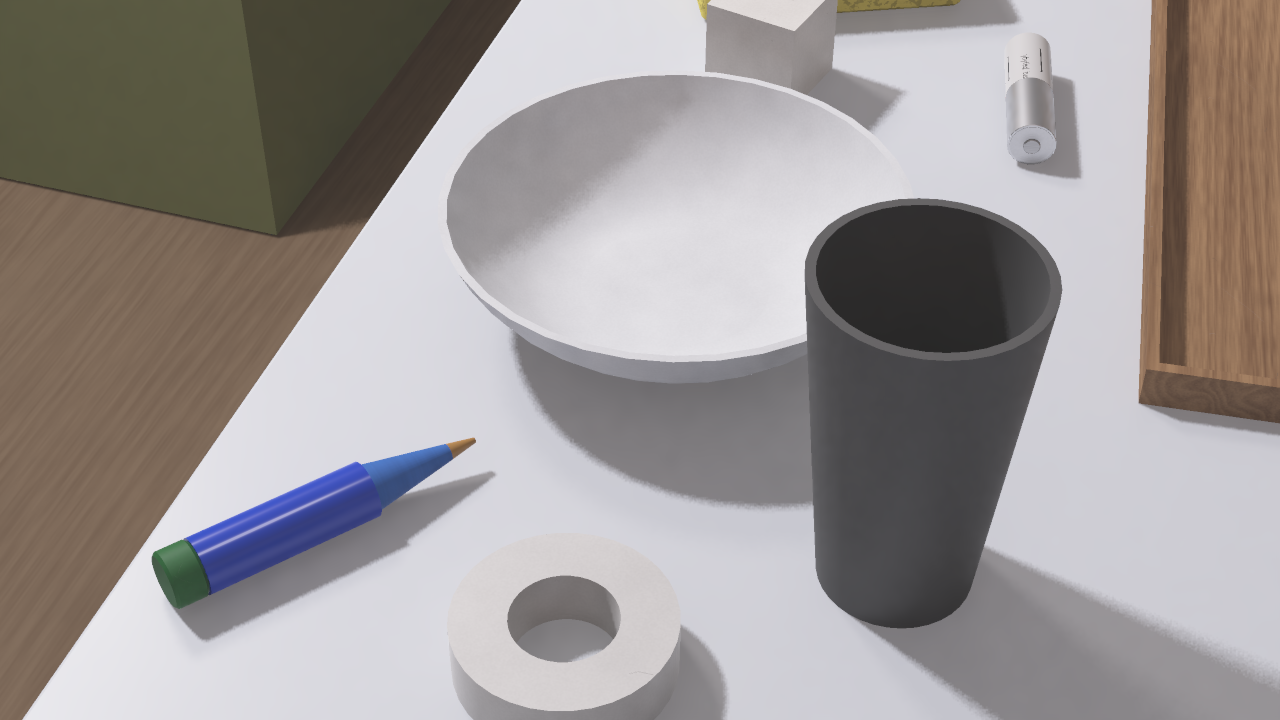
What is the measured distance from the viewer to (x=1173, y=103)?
771mm

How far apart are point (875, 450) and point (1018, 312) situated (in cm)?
5.8

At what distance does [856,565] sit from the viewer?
56.0cm

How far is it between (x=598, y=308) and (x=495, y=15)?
1641 mm

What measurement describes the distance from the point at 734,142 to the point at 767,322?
8.4 cm

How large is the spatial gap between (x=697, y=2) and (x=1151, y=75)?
0.190 metres

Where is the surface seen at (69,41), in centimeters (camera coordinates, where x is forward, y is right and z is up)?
(187.0, -54.4, 30.4)

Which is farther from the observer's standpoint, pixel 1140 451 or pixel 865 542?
pixel 1140 451

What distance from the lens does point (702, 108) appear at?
72.1 cm

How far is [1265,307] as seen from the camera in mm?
678

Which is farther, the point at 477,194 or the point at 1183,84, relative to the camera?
the point at 1183,84

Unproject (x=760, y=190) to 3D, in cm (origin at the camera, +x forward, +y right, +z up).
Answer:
(71.4, 4.4, 6.2)

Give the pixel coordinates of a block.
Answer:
[772, 40]

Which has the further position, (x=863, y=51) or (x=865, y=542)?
(x=863, y=51)

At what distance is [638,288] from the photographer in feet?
2.242

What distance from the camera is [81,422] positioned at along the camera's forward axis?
1.755 m

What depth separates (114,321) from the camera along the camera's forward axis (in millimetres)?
1858

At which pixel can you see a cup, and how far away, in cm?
(916, 411), 50.5 cm

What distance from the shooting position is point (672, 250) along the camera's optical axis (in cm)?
69.9
